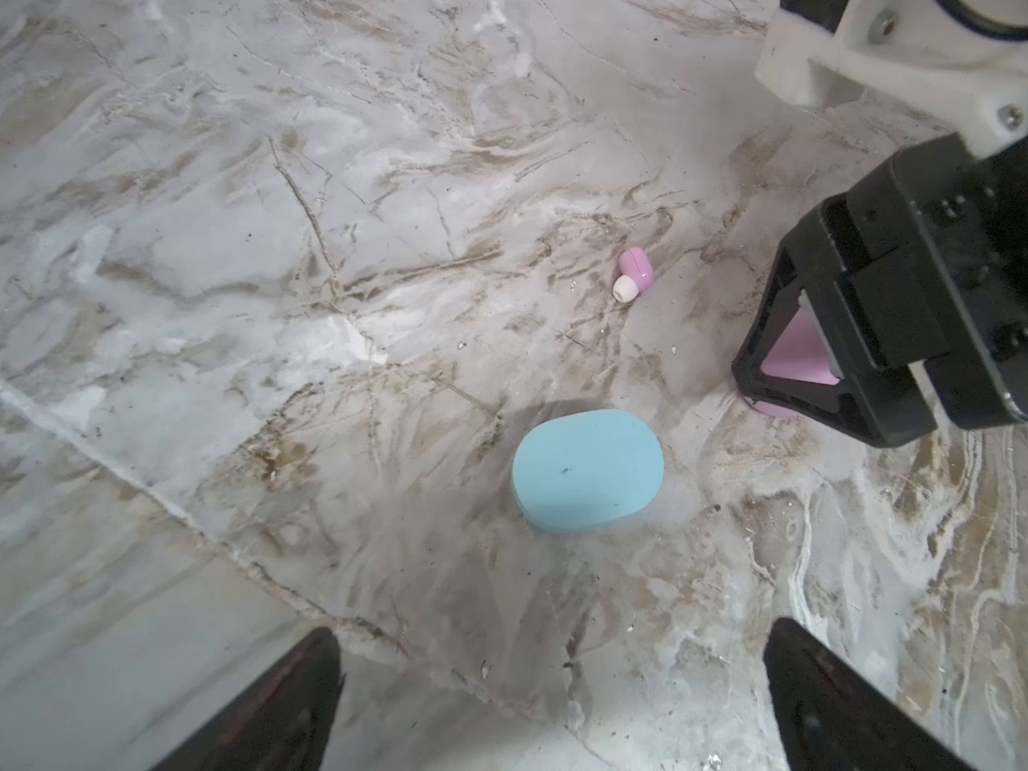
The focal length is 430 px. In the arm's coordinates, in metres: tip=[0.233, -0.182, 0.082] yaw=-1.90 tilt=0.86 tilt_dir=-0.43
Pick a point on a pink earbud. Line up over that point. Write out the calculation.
Pink earbud: at (637, 266)
Going straight down, the gripper lands at: (523, 631)
Error right in the image ~ 0.052 m
Error up in the image ~ 0.151 m
Image right, in the arm's axes = (cos(yaw), sin(yaw)) = (cos(-1.90), sin(-1.90)) = (-0.323, -0.946)
Image up, in the arm's axes = (-sin(yaw), cos(yaw)) = (0.946, -0.323)
Move = error right * image right + error up * image up = 0.052 * (-0.323, -0.946) + 0.151 * (0.946, -0.323) = (0.126, -0.098) m
New position = tip + move = (0.233, -0.182) + (0.126, -0.098) = (0.359, -0.280) m
Distance to move = sqrt(0.126**2 + (-0.098)**2) = 0.160 m
Lined up before moving (within 0.02 m)? 0.160 >= 0.02, so no
